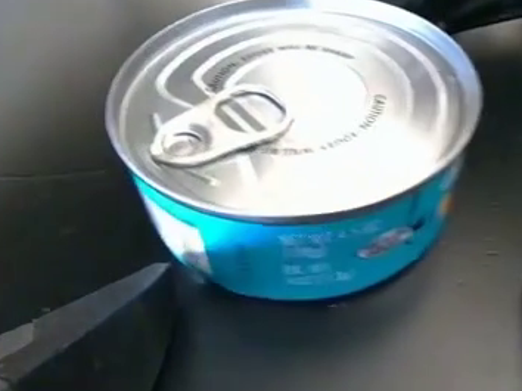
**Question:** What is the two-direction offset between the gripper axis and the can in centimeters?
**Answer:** 1.4 centimeters to the left, then 3.1 centimeters up

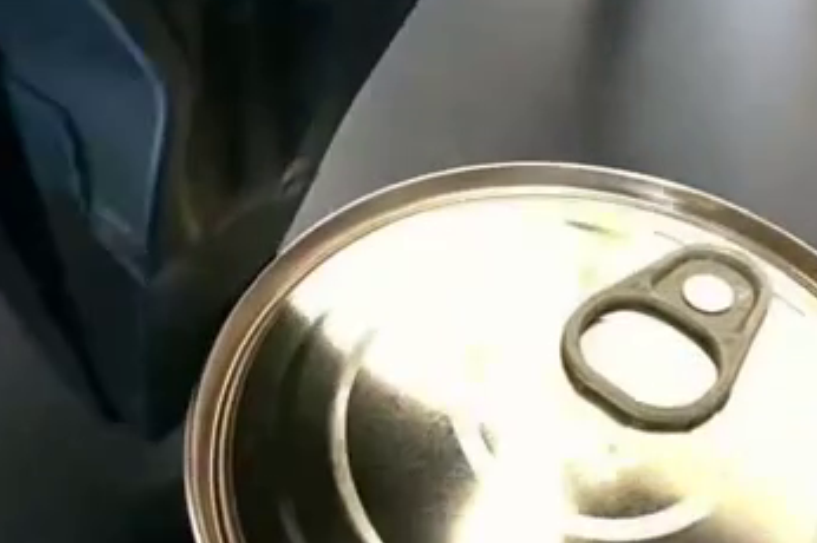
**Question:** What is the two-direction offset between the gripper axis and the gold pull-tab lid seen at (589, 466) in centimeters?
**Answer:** 0.1 centimeters to the right, then 1.3 centimeters up

